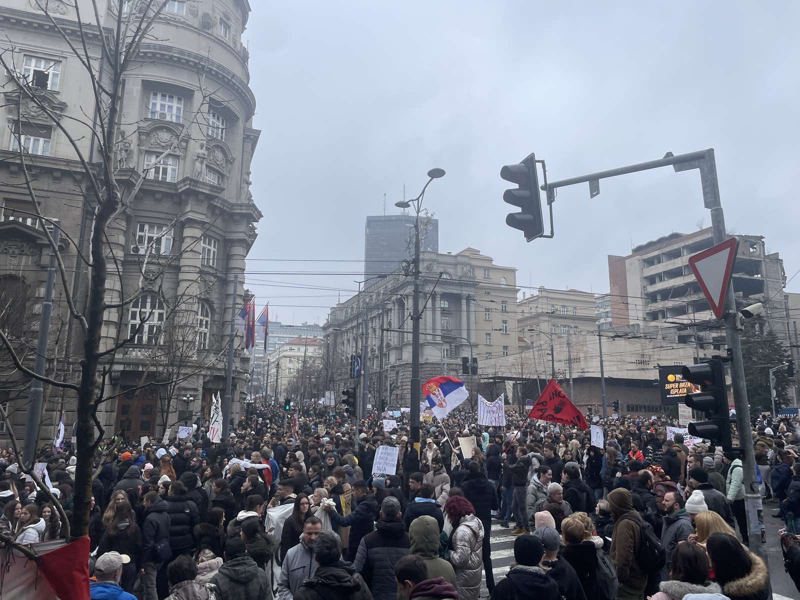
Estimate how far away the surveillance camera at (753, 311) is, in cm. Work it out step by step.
Endpoints: (740, 313), (763, 305)
Real span ≈ 29.0 cm
Span in the image = sqrt((763 - 740)^2 + (313 - 305)^2) = 24 px
Focal length ≈ 580 px
Depth = focal length * real span / span in the image = 580 * 29.0 / 24 = 700.8 cm
